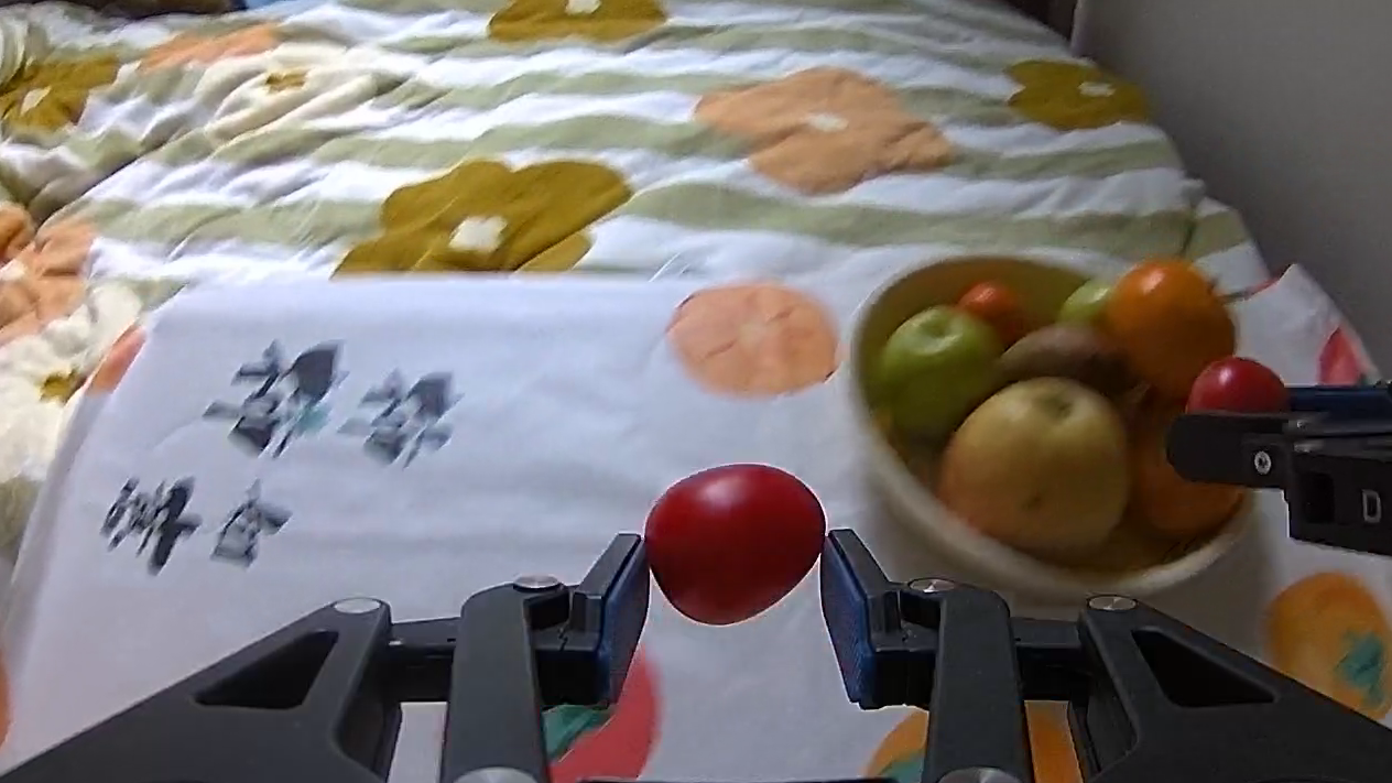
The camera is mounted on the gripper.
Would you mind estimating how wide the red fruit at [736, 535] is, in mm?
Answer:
~32 millimeters
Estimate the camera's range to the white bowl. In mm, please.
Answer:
~275 millimeters
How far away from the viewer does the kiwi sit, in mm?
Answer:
~316 millimeters
